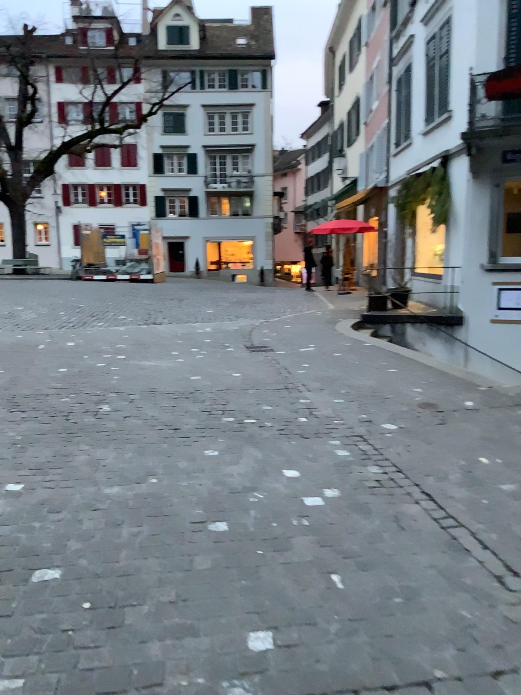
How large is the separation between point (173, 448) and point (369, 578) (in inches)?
73.1

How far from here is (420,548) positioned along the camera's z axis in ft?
8.40

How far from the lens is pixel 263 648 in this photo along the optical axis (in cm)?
187

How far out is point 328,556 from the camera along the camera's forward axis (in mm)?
2469

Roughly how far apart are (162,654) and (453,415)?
11.0 ft

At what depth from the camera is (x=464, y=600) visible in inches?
85.6

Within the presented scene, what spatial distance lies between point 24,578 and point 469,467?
2541mm

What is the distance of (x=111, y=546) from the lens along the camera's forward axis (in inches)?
98.8

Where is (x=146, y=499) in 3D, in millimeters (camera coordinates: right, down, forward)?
(-589, 833, 3002)

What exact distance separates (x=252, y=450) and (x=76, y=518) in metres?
1.35

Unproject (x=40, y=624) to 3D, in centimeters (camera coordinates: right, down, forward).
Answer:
(-75, 98, 197)

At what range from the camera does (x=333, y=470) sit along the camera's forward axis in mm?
3488

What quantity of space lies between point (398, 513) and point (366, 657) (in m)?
1.13

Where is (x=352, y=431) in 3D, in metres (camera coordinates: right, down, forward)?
(0.69, 0.67, 4.23)

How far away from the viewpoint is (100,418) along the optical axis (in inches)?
175

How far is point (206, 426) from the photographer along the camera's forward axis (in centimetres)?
434

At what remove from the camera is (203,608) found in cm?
208
